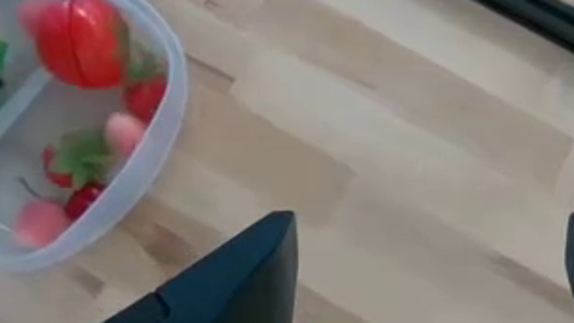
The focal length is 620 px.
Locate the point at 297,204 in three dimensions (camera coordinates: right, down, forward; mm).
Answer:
(8, 26, 384)

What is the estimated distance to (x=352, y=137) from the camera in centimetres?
38.8

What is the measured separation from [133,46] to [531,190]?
26.1cm

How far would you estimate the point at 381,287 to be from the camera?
1.203ft

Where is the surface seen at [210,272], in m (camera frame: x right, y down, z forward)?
(-0.009, 0.014, 0.082)

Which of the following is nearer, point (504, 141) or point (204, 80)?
point (504, 141)

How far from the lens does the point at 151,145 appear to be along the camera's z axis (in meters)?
0.35

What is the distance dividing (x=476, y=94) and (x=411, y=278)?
0.404 feet

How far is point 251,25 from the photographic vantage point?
1.353ft

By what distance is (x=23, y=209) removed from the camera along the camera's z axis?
380 mm

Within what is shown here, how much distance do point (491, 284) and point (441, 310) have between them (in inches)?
1.32

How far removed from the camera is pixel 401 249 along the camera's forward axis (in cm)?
37.0

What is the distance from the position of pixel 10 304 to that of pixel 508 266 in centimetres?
29.4

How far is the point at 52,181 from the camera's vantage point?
0.40m

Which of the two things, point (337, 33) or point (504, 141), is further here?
point (337, 33)

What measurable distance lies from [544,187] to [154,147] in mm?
232

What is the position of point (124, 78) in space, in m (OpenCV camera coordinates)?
(-0.095, -0.050, 0.389)

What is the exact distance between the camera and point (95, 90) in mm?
410

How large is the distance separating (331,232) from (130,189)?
117mm

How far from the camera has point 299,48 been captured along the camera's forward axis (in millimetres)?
405

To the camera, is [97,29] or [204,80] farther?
[204,80]
